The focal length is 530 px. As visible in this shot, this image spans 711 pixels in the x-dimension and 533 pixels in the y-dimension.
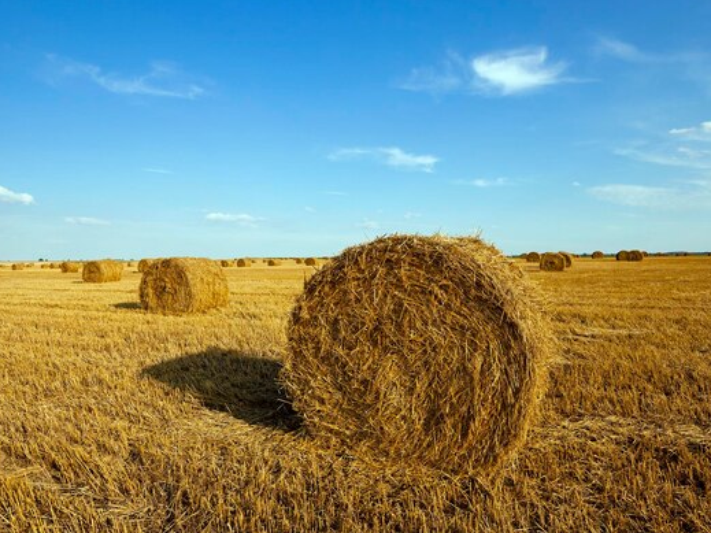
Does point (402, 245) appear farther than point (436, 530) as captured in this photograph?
Yes

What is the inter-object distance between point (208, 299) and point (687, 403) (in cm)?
1139

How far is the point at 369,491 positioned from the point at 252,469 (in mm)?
908

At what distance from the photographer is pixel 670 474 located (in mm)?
3847

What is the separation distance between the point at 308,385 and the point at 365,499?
1384mm

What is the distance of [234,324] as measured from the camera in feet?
36.8

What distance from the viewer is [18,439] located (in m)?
4.59

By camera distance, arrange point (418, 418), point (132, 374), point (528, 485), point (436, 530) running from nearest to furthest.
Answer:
point (436, 530) < point (528, 485) < point (418, 418) < point (132, 374)

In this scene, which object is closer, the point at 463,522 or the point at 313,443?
the point at 463,522

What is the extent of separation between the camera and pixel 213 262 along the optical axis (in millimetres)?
15052

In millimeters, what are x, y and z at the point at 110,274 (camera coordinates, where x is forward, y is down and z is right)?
(28316, 454, -13143)

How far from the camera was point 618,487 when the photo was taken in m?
3.65

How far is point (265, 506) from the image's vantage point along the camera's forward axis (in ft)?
11.2

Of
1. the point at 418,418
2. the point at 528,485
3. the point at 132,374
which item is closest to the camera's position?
the point at 528,485

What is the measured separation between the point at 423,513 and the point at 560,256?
104 feet

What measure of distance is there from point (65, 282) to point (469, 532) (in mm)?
28270

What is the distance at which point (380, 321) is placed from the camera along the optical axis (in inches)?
184

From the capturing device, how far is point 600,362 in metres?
7.18

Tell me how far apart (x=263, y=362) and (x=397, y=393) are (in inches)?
143

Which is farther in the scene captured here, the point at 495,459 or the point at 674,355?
the point at 674,355

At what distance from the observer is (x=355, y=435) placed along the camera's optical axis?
4.61m

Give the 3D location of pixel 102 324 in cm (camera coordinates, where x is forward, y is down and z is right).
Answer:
(1123, 123, -539)

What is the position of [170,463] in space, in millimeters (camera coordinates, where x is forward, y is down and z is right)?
(4131, 1549, -1450)
